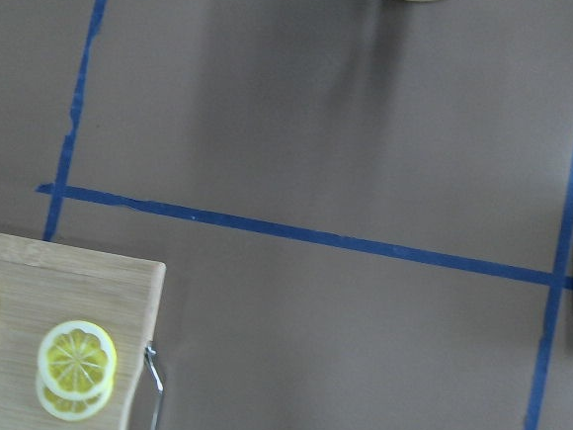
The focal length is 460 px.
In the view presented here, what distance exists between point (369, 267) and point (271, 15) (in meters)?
0.219

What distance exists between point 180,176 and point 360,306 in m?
0.178

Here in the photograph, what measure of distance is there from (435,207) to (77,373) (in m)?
0.302

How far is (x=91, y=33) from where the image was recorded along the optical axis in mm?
375

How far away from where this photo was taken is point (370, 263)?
1.189ft

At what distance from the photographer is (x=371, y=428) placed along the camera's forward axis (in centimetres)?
35.7

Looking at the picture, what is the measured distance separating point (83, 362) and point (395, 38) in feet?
1.148

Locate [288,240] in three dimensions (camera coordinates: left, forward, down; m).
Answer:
(-0.002, 0.365, 0.021)

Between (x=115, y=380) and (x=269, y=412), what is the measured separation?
0.121 m

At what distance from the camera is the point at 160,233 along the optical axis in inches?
14.44

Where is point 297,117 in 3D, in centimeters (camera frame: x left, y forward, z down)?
(-0.9, 36.8, -7.9)

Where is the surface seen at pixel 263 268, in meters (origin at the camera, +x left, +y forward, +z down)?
(0.019, 0.364, 0.043)

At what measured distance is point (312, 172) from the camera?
0.366 m

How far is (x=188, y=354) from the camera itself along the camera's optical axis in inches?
14.26

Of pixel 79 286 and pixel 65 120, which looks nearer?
pixel 79 286

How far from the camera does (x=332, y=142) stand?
1.204ft

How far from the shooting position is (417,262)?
1.187 ft

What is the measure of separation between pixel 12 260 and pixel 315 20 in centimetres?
30.7

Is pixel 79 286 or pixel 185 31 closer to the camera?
pixel 79 286

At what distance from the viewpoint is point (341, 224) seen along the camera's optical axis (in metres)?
0.364
